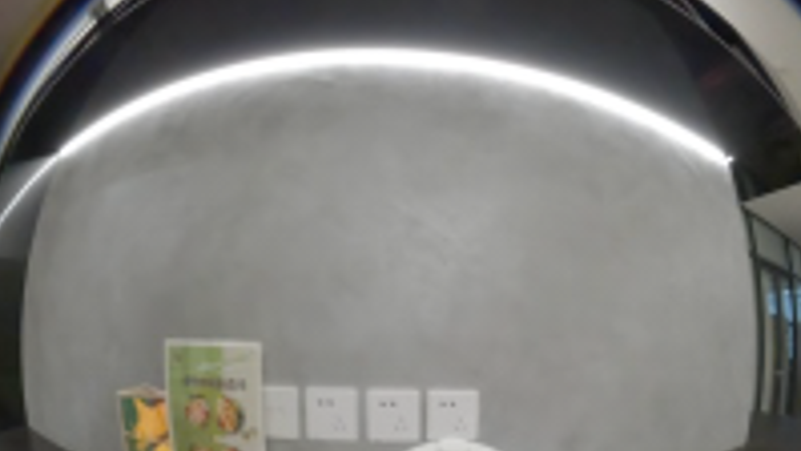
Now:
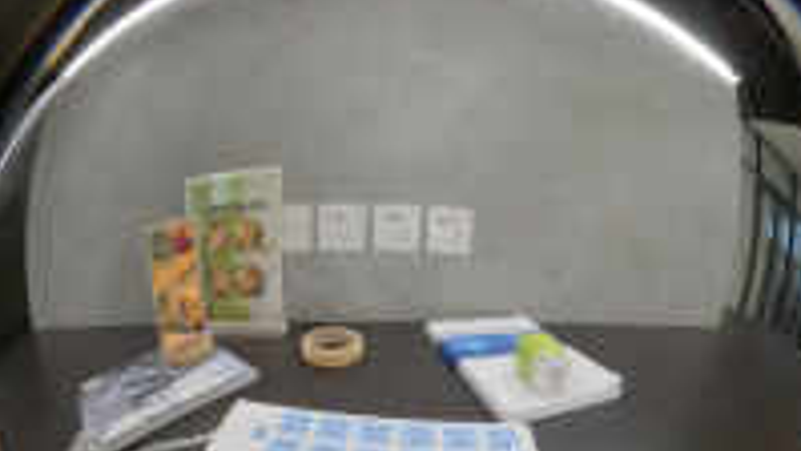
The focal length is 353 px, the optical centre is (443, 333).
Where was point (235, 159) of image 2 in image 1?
[214, 323]
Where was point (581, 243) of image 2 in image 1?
[600, 404]
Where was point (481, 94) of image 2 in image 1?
[477, 249]
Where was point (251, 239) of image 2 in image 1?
[232, 421]
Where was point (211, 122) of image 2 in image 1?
[189, 276]
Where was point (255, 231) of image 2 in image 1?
[236, 413]
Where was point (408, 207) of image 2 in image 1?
[404, 391]
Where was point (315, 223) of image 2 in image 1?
[303, 407]
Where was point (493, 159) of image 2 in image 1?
[496, 325]
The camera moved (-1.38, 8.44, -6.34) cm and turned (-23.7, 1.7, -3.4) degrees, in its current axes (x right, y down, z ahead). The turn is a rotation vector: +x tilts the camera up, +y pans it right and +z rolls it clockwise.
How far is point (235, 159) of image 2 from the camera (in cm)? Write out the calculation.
In image 1: (214, 323)
Lens distortion: too large to triangulate
Estimated depth ≈ 52.5 cm
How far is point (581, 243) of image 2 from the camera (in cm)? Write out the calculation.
In image 1: (600, 404)
Lens distortion: too large to triangulate
Estimated depth ≈ 72.4 cm
